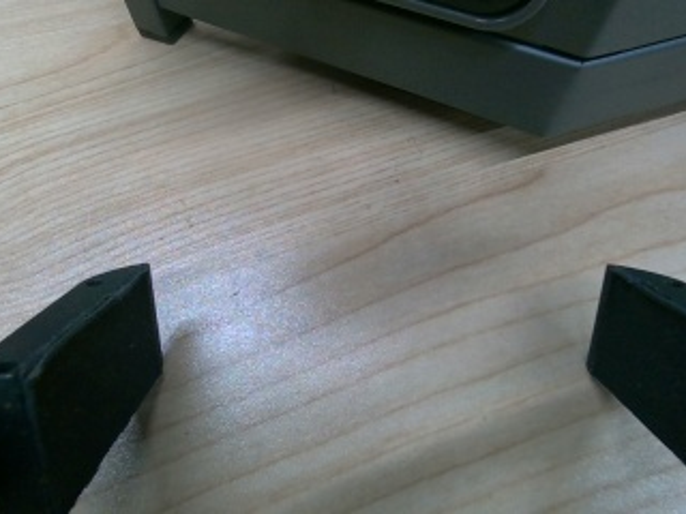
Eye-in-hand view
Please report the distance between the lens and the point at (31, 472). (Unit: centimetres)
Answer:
6.3
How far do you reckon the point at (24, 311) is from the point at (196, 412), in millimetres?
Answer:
64
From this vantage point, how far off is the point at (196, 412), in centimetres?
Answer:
12.5
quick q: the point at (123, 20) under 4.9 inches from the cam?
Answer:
No.
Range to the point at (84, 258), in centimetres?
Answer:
14.6
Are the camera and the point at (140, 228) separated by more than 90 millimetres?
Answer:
Yes.
